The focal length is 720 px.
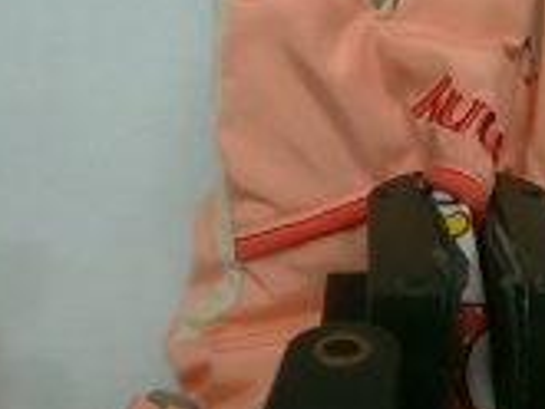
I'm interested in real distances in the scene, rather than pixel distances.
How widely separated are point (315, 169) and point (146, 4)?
0.098 m

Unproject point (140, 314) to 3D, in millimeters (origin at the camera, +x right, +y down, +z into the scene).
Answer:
(-27, 24, 162)

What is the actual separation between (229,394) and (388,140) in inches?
1.87

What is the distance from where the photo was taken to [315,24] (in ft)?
0.403

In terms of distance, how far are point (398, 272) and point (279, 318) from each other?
0.041 m

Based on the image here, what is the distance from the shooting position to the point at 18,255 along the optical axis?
0.178m

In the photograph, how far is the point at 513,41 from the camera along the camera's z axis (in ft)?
0.389

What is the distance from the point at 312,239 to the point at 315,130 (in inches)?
0.76

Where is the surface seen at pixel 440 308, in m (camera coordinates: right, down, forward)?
(0.019, 0.011, 0.077)

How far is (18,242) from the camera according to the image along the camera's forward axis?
0.179 m

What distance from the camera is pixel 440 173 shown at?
108mm

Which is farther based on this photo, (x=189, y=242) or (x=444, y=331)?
(x=189, y=242)

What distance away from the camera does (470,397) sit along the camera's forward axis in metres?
0.088

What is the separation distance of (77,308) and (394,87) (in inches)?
3.52

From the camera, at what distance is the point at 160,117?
0.182 m

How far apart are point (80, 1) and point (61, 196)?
0.058 m

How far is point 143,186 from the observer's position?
0.175m

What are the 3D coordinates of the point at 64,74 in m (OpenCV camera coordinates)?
(-0.052, -0.034, 0.196)

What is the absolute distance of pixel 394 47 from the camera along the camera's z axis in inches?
4.71
